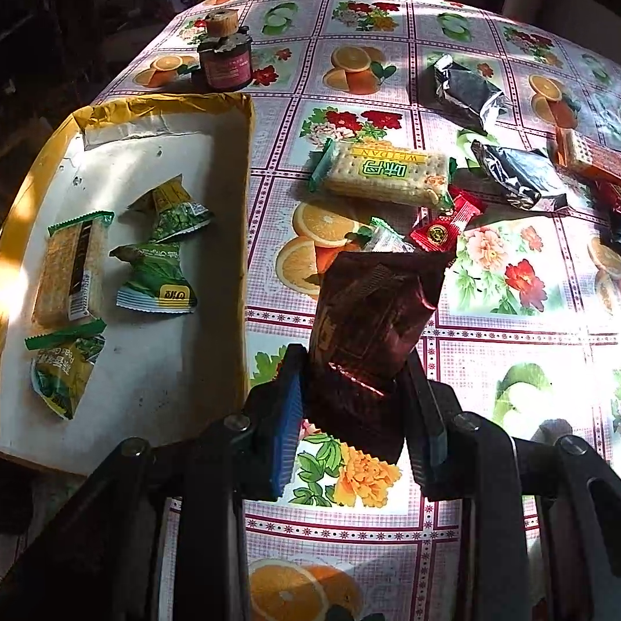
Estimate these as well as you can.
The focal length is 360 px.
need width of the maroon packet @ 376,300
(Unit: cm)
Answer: 2.9 centimeters
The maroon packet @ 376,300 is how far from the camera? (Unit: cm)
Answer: 10.2 centimeters
